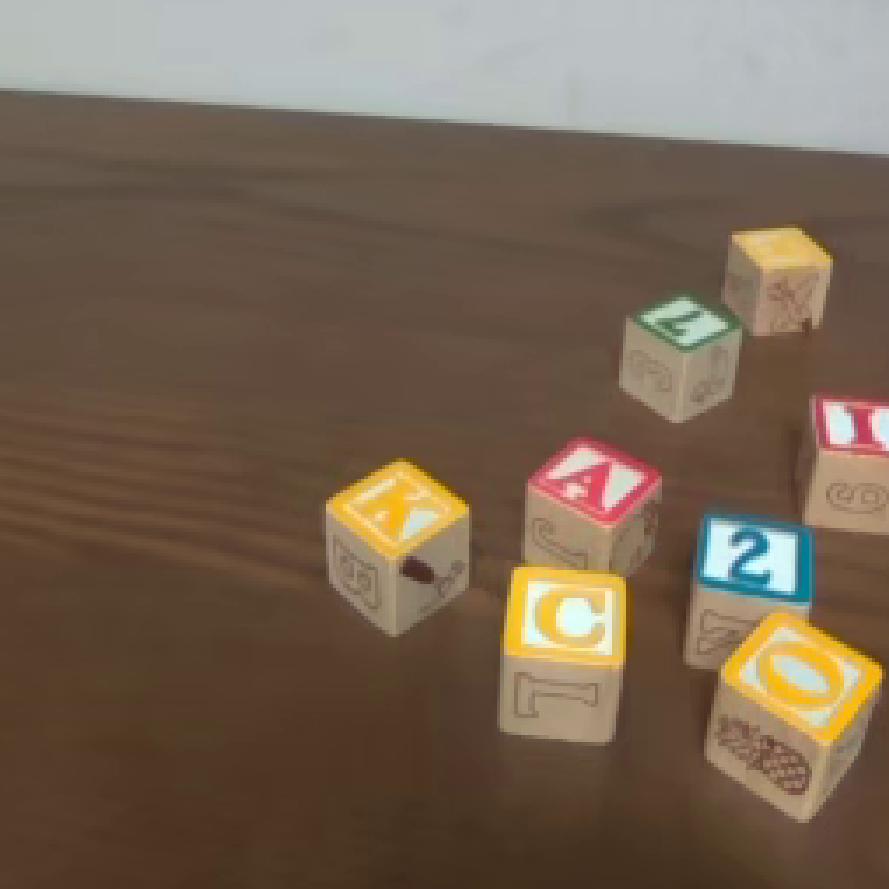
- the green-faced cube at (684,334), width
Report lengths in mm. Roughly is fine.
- 39 millimetres
